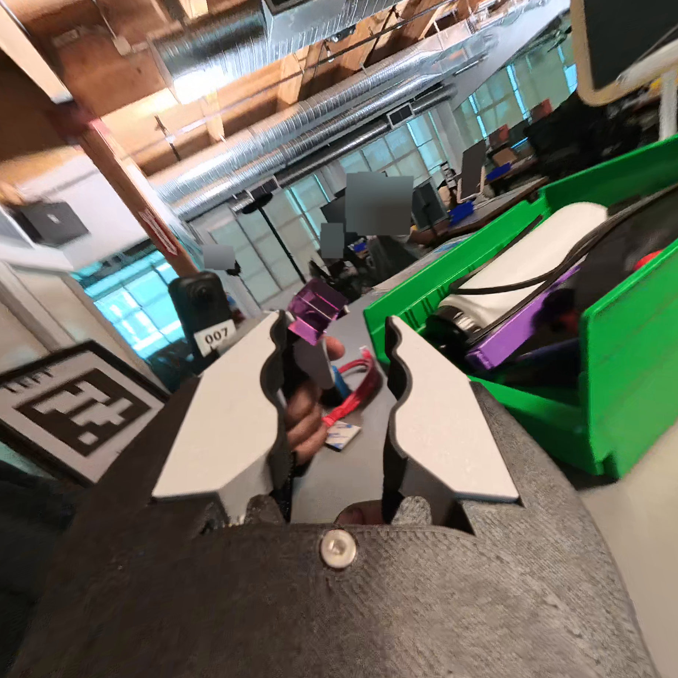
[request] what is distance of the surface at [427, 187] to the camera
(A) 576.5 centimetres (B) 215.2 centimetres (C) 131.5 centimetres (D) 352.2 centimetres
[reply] (B)
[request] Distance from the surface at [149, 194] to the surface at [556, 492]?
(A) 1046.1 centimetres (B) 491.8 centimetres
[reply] (B)
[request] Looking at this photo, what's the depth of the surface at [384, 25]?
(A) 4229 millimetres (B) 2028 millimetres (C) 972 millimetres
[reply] (A)
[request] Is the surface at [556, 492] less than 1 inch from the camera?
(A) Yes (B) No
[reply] (B)
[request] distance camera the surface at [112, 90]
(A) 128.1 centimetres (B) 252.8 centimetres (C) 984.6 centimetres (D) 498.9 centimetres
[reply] (B)
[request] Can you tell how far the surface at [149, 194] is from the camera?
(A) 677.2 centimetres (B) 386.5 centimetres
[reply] (B)
